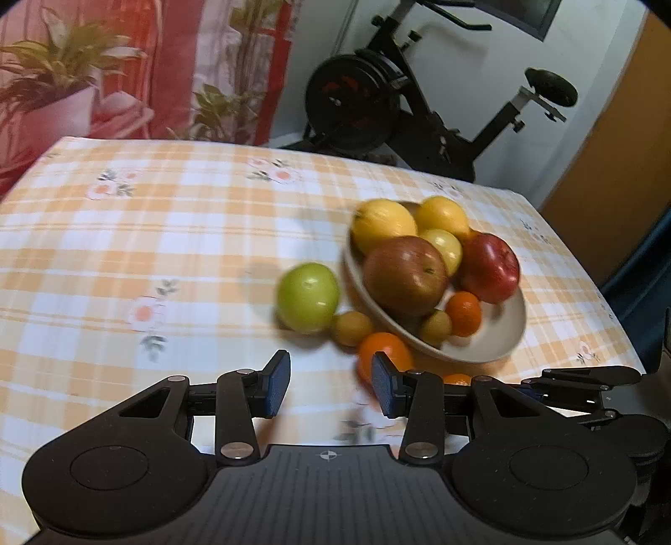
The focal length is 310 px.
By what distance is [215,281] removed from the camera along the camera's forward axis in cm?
22.9

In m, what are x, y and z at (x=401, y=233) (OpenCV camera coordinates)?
(0.060, -0.042, 0.250)

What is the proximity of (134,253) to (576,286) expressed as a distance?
0.585m

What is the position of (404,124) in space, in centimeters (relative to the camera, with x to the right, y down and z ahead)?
(30.9, -64.8, 112.8)

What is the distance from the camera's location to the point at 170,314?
0.201 m

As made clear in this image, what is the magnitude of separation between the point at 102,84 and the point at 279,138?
1.172 metres

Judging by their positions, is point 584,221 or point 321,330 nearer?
point 321,330

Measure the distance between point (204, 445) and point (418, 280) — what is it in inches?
6.69

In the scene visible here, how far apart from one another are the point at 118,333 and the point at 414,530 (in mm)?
211

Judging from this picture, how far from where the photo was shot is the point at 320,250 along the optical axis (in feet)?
0.925

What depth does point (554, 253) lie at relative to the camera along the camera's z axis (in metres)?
0.433

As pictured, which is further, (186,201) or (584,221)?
(584,221)

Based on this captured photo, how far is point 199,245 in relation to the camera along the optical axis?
249mm

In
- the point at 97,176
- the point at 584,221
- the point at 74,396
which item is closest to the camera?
the point at 74,396

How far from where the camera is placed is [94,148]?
304 mm

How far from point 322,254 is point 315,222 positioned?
0.044 metres

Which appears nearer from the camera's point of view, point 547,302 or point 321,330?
point 321,330

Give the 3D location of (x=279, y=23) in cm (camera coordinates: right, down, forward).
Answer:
(-13.2, -70.7, 62.4)

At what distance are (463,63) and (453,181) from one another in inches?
41.01

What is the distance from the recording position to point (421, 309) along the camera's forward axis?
21.2 centimetres

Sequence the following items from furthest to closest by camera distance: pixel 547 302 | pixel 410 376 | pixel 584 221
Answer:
pixel 584 221, pixel 547 302, pixel 410 376

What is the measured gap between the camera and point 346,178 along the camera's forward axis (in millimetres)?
383

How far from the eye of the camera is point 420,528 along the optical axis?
0.038 meters
